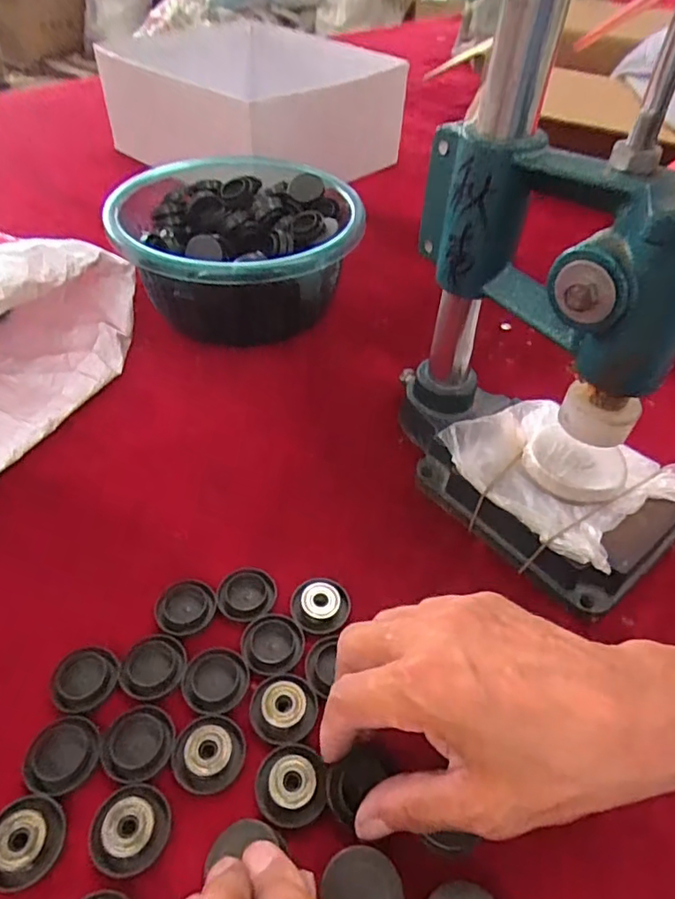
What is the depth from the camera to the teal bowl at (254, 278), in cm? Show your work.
Edges: (102, 224), (365, 224)
True size parallel to the image plane ≈ 23.6 cm
Apparent size = 365 - 102 = 263 px
Focal length ≈ 570 px
Depth = focal length × true size / apparent size = 570 × 23.6 / 263 = 51.1 cm
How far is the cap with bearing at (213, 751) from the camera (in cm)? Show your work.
Edges: (208, 717), (208, 796)
True size parallel to the image plane ≈ 3.7 cm
Apparent size = 796 - 717 = 79 px
Depth = focal length × true size / apparent size = 570 × 3.7 / 79 = 26.7 cm
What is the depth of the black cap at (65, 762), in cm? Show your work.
Edges: (62, 718), (62, 797)
True size parallel to the image plane ≈ 3.7 cm
Apparent size = 797 - 718 = 79 px
Depth = focal length × true size / apparent size = 570 × 3.7 / 79 = 26.7 cm
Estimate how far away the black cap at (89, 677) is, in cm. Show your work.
Edges: (86, 648), (86, 715)
True size parallel to the image plane ≈ 3.4 cm
Apparent size = 715 - 648 = 67 px
Depth = focal length × true size / apparent size = 570 × 3.4 / 67 = 28.9 cm
